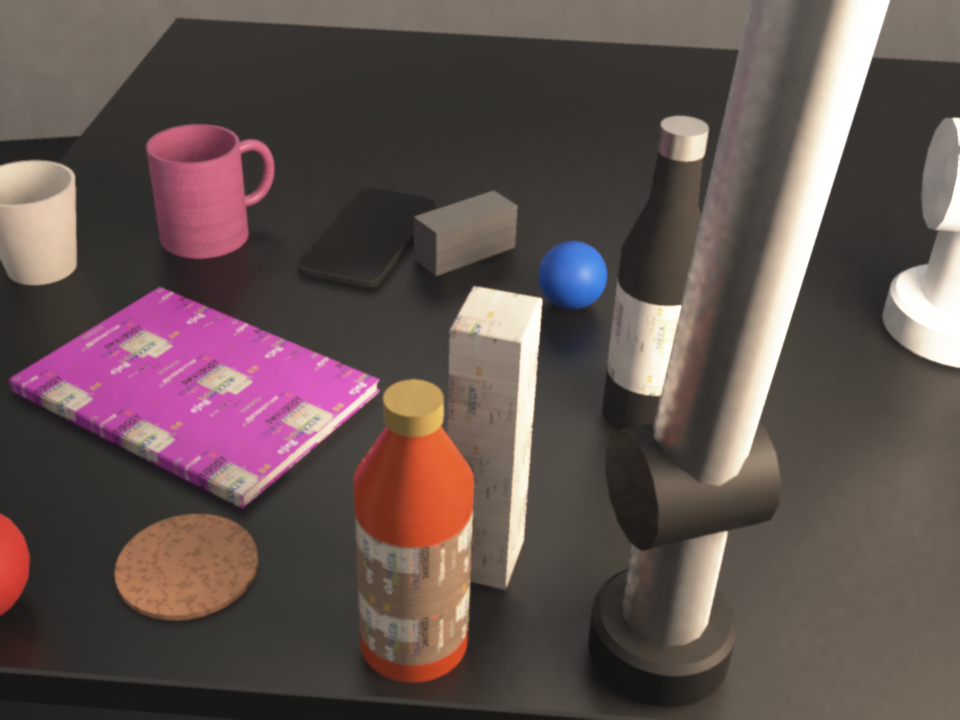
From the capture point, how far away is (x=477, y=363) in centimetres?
61.8

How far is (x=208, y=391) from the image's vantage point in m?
0.846

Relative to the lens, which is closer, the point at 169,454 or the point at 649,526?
the point at 649,526

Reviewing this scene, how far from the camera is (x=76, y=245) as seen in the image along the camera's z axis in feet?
3.373

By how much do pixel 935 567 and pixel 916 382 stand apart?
0.672 feet

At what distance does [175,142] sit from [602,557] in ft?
1.816

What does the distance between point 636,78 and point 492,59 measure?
0.585 feet

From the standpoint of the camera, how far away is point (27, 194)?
0.990 m

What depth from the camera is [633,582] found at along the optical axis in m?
0.631

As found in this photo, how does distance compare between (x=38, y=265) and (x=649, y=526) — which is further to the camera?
(x=38, y=265)

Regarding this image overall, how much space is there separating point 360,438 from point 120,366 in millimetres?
196

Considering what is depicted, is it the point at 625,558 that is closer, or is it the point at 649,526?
the point at 649,526

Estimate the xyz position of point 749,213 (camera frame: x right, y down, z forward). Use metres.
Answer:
(0.108, -0.059, 0.463)

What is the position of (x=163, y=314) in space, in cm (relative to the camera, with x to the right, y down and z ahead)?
(-25.4, -3.7, 92.5)

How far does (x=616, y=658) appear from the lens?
0.637m

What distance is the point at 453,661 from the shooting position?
2.165 ft

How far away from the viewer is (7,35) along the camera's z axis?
3.117 m
